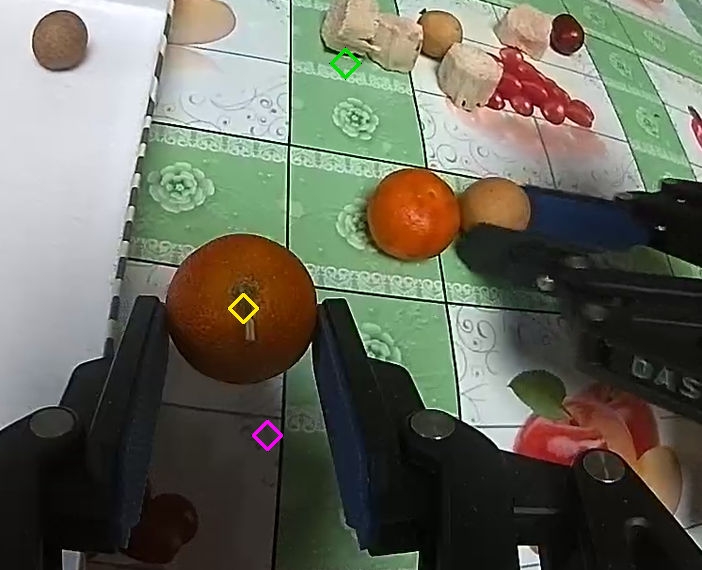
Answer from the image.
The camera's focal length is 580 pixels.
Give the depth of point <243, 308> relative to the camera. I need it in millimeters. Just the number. 108
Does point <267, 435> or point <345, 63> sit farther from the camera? point <345, 63>
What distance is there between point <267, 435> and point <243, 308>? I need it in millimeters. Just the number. 71
